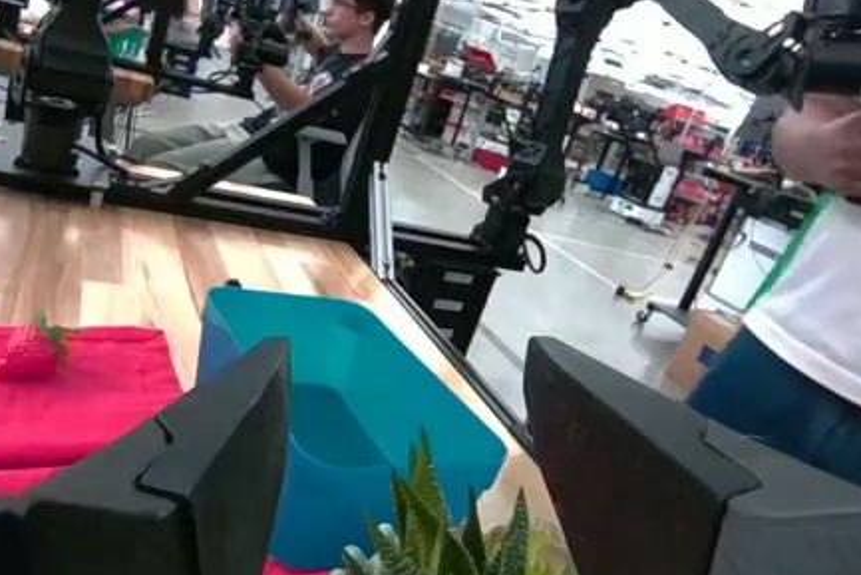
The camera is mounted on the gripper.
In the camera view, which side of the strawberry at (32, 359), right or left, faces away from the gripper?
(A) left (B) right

(A)

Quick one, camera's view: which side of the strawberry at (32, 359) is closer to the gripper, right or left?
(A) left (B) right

(B)

